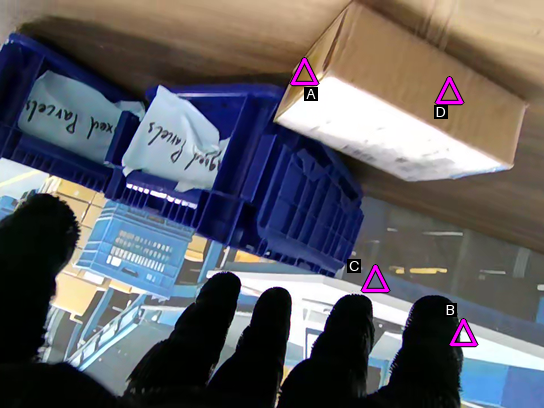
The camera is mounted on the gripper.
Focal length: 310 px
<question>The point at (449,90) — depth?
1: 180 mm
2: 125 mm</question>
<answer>1</answer>
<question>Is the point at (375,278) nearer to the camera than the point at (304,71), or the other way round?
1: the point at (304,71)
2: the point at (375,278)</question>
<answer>1</answer>
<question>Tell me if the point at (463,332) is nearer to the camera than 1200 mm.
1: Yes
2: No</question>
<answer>1</answer>
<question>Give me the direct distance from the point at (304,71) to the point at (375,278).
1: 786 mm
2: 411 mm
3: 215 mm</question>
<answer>2</answer>
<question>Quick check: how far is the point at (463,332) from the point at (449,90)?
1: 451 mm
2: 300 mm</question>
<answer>1</answer>
